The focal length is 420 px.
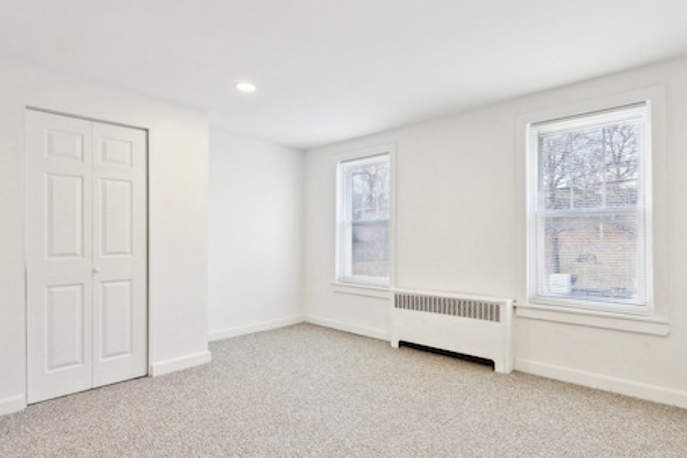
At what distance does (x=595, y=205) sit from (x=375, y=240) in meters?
2.39

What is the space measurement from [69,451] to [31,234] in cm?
153

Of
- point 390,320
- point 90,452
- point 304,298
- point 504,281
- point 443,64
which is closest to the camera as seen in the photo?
point 90,452

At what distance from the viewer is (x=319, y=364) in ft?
12.5

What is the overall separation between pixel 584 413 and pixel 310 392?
189 cm

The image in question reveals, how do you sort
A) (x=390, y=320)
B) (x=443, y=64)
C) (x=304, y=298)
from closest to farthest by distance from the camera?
1. (x=443, y=64)
2. (x=390, y=320)
3. (x=304, y=298)

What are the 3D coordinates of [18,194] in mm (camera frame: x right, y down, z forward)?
(-2196, -230, 2923)

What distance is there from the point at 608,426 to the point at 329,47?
9.64 ft

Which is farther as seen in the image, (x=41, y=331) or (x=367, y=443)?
(x=41, y=331)

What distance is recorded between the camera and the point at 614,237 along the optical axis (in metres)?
3.10

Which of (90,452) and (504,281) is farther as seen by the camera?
(504,281)

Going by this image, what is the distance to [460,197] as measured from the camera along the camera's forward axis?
13.3 ft

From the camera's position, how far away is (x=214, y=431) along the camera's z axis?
99.0 inches

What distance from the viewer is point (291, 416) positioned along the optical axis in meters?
2.72

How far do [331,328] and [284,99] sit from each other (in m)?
2.84

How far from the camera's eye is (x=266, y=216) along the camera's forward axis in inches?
205

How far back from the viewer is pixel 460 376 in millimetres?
3434

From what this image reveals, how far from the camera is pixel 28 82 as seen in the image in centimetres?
299

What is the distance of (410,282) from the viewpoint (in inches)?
176

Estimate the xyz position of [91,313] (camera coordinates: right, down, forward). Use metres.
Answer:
(-1.93, 0.65, 3.28)

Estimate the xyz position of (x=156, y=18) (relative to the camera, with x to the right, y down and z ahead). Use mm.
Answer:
(-1044, -1181, 2411)

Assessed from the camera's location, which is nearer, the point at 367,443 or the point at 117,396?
the point at 367,443

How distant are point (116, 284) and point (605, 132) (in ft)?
13.3
